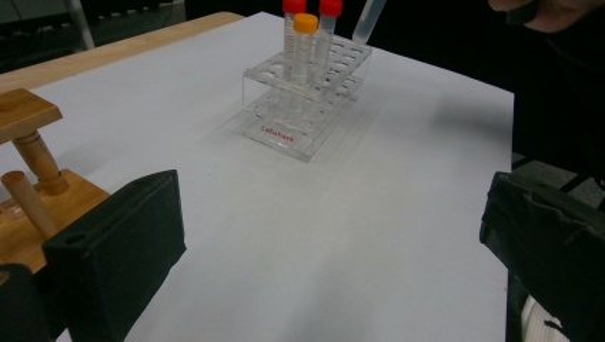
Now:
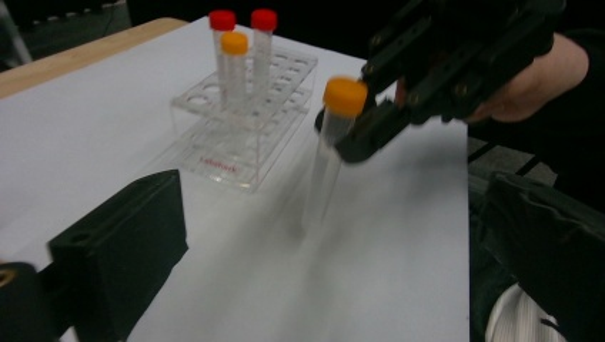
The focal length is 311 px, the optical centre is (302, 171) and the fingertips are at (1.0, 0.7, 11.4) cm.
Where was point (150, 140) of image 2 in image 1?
[216, 110]
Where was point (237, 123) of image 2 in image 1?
[302, 93]
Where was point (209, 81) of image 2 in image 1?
[275, 60]
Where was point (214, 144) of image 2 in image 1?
[275, 116]
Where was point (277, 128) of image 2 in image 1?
[331, 108]
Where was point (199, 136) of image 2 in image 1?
[262, 107]
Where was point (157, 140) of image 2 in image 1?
[222, 111]
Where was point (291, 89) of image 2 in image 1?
[347, 72]
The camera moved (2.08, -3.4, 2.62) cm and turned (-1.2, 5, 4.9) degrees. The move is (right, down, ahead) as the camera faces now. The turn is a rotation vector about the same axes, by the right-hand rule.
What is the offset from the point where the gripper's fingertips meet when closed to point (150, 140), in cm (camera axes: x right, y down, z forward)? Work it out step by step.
Same point in image 1: (216, 110)
Lens distortion: small
With the camera's turn undone = (216, 110) rotated by (1.2, -5, -4.9) degrees = (180, 110)
Disparity in x = 180 − 150 = 30 px
Pixels from centre = 180 − 302 = -122 px
Depth = (focal length × move right − pixels from centre × move ahead) ÷ disparity = (311 × 2.08 − (-122) × 2.62) ÷ 30 = (646.88 − (-319.64)) ÷ 30 = 966.52 ÷ 30 = 32.2 cm
Right of the camera = (x − centre x) × depth ÷ focal length = (150 − 302) × 32.2 ÷ 311 = -15.7 cm
Down from the camera = (y − centre y) × depth ÷ focal length = (140 − 171) × 32.2 ÷ 311 = -3.2 cm
From the fingertips = (right, down, depth) − fingertips = (-15.7, -3.2, 32.2) − (1.0, 0.7, 11.4) = (-16.7, -3.9, 20.8) cm
Between the fingers? no
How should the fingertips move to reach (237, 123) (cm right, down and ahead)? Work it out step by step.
Same point in image 1: (302, 93)
Lens distortion: small
With the camera's turn undone = (302, 93) rotated by (1.2, -5, -4.9) degrees = (268, 87)
Disparity in y = 87 − 123 = -36 px
Pixels from centre = 87 − 171 = -84 px
Depth = (focal length × move down − pixels from centre × move ahead) ÷ disparity = (311 × (-3.4) − (-84) × 2.62) ÷ (-36) = (-1057.4 − (-220.08)) ÷ (-36) = -837.32 ÷ (-36) = 23.3 cm
Right of the camera = (x − centre x) × depth ÷ focal length = (237 − 302) × 23.3 ÷ 311 = -4.9 cm
Down from the camera = (y − centre y) × depth ÷ focal length = (123 − 171) × 23.3 ÷ 311 = -3.6 cm
From the fingertips = (right, down, depth) − fingertips = (-4.9, -3.6, 23.3) − (1.0, 0.7, 11.4) = (-5.9, -4.3, 11.9) cm
Between the fingers? no
